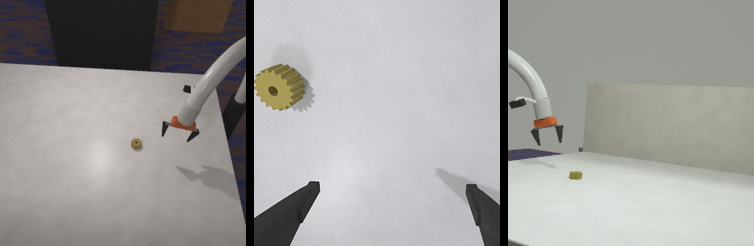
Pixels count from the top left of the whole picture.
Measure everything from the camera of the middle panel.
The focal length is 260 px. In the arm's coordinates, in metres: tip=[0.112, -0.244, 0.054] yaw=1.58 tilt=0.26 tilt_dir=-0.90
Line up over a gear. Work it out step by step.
Gear: at (284, 84)
Where the gripper would land: (420, 117)
Error right in the image ≈ -0.134 m
Error up in the image ≈ 0.030 m
Image right, in the arm's axes = (cos(yaw), sin(yaw)) = (cos(1.58), sin(1.58)) = (-0.009, 1.000)
Image up, in the arm's axes = (-sin(yaw), cos(yaw)) = (-1.000, -0.009)
Move = error right × image right + error up × image up = -0.134 × (-0.009, 1.000) + 0.030 × (-1.000, -0.009) = (-0.029, -0.134) m
Goal = tip + move = (0.112, -0.244) + (-0.029, -0.134) = (0.083, -0.378) m
Distance to move = √((-0.029)² + (-0.134)²) = 0.137 m
Already lined up (within 0.02 m)? 0.137 ≥ 0.02, so no
